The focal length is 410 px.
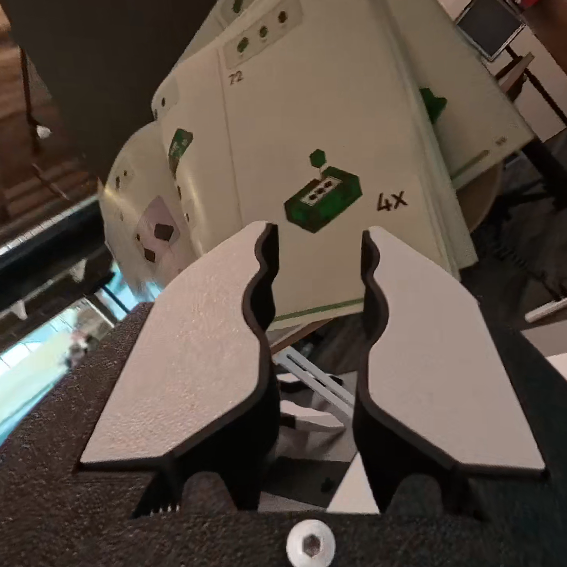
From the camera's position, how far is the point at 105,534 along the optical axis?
0.058 m

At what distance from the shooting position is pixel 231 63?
0.772 ft

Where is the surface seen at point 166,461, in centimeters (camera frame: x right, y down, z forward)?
(-1.7, 2.6, 6.6)

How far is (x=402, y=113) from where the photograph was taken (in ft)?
0.594

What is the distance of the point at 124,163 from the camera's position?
1.084ft

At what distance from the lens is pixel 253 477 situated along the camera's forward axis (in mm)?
543

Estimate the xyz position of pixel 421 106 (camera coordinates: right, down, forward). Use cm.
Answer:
(6.4, -8.1, 17.8)

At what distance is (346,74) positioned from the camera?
0.194 m

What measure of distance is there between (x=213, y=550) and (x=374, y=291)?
6.2cm

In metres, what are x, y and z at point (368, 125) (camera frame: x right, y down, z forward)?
(0.042, -0.076, 0.190)

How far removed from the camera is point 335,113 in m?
0.199

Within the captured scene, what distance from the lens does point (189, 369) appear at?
80 millimetres

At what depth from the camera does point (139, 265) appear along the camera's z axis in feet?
1.229
